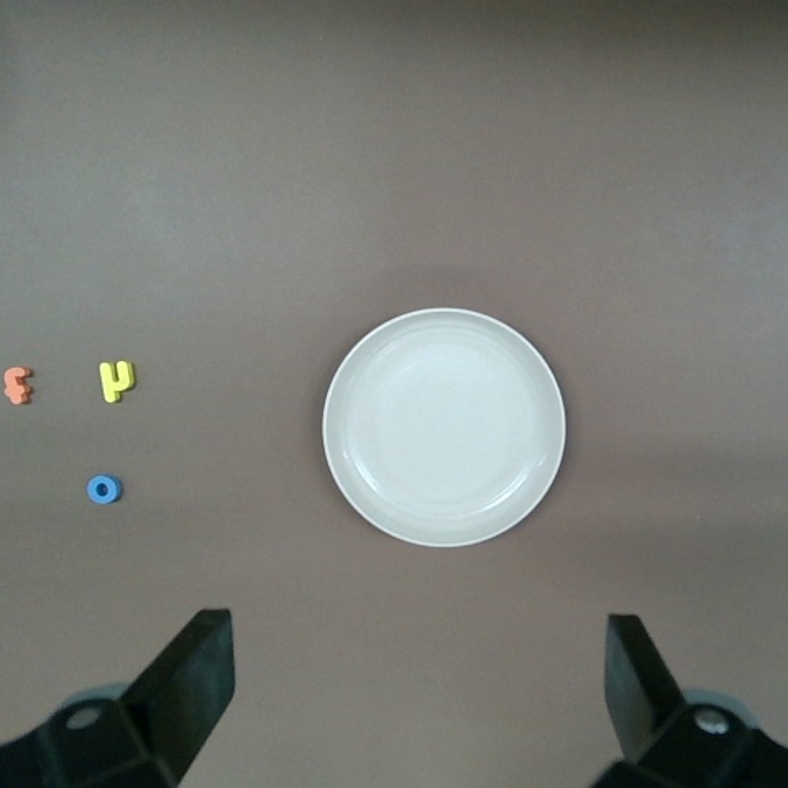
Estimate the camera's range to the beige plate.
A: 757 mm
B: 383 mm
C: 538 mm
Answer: C
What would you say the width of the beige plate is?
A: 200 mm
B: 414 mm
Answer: A
